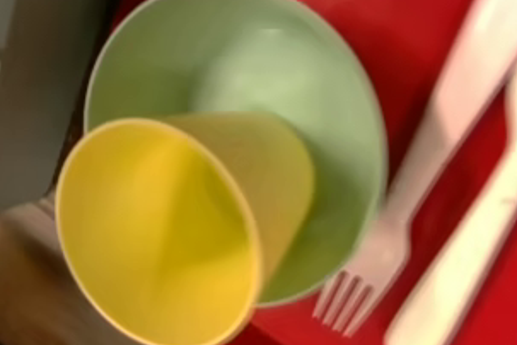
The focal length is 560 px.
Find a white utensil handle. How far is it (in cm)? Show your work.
Location: (437, 303)
Endpoints: (445, 246), (487, 272)
Apparent size = √((487 − 445)² + (272 − 246)²) = 49 px
Physical size ≈ 1.8 cm
Depth = focal length × physical size / apparent size = 560 × 1.8 / 49 = 20.6 cm
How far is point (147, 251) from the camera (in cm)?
20.3
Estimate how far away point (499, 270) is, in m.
0.214
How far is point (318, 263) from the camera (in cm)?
20.5
